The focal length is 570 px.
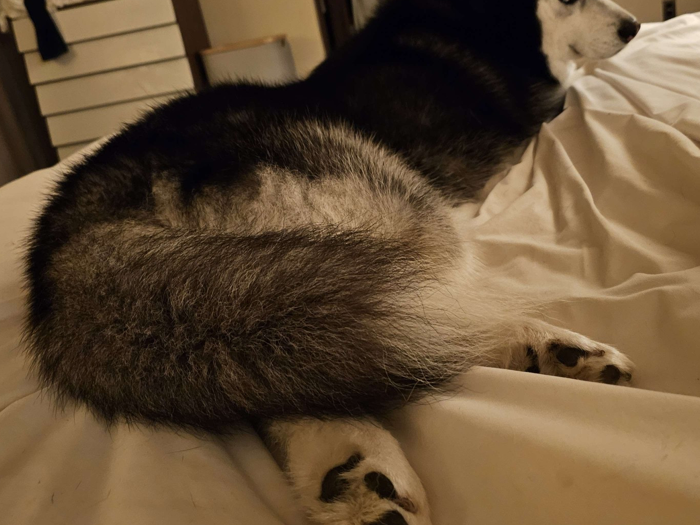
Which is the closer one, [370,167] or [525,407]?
[525,407]

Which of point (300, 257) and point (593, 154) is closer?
point (300, 257)

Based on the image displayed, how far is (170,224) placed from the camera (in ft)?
2.72

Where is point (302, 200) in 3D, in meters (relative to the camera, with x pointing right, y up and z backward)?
(-0.07, 0.10, -0.90)

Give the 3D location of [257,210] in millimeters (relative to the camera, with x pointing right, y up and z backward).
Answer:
(-134, 77, -863)

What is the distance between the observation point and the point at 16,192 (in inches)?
70.6

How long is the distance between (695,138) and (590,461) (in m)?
0.82

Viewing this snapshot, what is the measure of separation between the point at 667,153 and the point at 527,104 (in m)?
0.60

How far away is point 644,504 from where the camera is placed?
43cm

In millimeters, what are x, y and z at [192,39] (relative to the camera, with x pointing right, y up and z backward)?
(-1113, 1594, -4176)

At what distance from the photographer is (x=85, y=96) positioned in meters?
4.09

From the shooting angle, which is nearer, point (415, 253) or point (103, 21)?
point (415, 253)

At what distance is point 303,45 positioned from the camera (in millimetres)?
4647

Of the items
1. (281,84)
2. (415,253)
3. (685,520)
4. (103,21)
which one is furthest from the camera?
(103,21)

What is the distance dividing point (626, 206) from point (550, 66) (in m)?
0.83

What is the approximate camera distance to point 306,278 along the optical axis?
629 millimetres

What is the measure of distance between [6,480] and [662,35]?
2.25 m

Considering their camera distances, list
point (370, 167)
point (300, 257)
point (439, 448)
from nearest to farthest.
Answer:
1. point (439, 448)
2. point (300, 257)
3. point (370, 167)

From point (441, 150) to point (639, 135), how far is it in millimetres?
426

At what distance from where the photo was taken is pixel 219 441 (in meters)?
0.64

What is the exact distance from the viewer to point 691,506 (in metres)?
0.41

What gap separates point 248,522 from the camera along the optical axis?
0.53 m

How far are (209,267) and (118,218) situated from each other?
0.83 feet
